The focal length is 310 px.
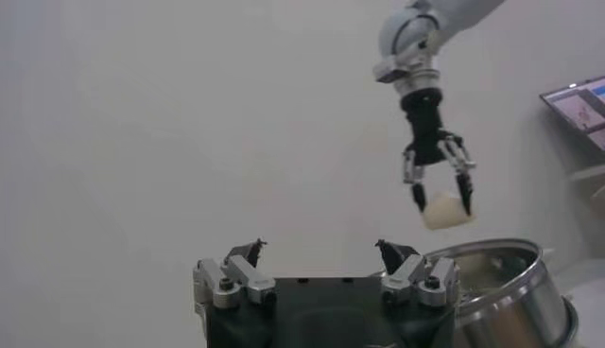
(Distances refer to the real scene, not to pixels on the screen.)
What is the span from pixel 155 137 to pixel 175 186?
0.12m

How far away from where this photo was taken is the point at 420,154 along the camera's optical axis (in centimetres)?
47.7

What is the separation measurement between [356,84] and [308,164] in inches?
9.94

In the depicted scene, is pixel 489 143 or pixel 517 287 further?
pixel 489 143

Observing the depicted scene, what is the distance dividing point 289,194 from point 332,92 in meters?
0.28

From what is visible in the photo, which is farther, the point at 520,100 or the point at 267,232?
the point at 520,100

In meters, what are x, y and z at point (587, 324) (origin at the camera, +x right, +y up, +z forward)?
(0.524, -0.276, 0.571)

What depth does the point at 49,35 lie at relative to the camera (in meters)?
0.68

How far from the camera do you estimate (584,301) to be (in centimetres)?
65.5

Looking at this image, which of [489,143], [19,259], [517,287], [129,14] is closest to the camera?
[517,287]

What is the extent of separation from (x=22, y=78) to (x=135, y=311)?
0.55 meters

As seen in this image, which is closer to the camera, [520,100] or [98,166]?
[98,166]

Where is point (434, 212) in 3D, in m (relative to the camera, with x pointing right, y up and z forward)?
(0.184, -0.052, 0.437)

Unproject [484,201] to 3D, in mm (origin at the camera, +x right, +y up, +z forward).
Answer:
(490, -72, 839)

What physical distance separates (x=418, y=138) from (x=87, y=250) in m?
0.68

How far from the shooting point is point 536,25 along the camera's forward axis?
97.5 centimetres

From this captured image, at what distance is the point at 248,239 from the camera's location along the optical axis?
2.289 feet

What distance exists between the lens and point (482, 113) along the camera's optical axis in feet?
2.96

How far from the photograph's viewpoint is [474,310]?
0.28 m

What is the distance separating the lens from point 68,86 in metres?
0.67

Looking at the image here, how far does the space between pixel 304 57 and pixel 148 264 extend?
608 millimetres

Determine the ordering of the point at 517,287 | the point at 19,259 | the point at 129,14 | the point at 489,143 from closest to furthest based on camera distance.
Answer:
the point at 517,287
the point at 19,259
the point at 129,14
the point at 489,143

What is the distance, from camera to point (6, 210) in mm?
617
